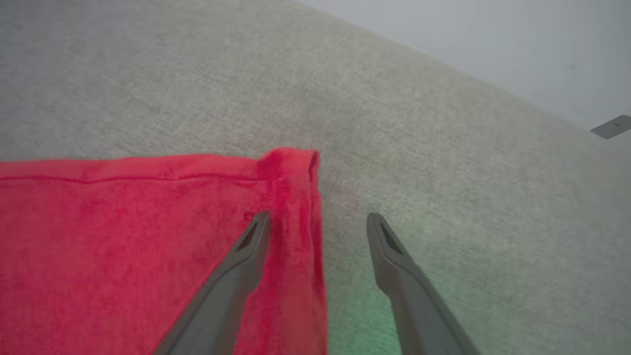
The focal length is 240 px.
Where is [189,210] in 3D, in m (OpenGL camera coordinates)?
(-0.057, -0.015, -0.110)

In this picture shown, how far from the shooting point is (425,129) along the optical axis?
0.15 meters

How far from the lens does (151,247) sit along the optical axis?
0.336ft

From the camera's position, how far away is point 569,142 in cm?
17.1

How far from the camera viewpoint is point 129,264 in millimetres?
99

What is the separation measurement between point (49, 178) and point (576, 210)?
0.29m

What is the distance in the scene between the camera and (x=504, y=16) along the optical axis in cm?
24.3

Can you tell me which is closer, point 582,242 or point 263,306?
point 263,306

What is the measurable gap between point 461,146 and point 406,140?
0.123 ft

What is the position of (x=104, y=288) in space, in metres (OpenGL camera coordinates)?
(-0.085, -0.045, -0.095)

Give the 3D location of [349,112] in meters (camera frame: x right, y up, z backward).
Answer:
(0.021, 0.039, -0.147)

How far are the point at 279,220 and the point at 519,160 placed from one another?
0.16m

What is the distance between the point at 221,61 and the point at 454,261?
0.17 meters

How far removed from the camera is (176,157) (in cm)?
11.8

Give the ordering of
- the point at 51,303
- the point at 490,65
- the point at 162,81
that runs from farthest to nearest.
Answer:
the point at 490,65, the point at 162,81, the point at 51,303

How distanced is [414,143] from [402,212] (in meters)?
0.04

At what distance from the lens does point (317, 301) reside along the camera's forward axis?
0.10m

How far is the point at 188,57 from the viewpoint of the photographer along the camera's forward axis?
147 mm

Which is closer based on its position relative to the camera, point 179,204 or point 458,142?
point 179,204

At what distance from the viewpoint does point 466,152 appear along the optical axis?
0.491ft

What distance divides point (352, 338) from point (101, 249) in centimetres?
11.2

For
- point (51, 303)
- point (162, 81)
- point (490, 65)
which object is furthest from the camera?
point (490, 65)

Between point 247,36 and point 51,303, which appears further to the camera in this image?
point 247,36
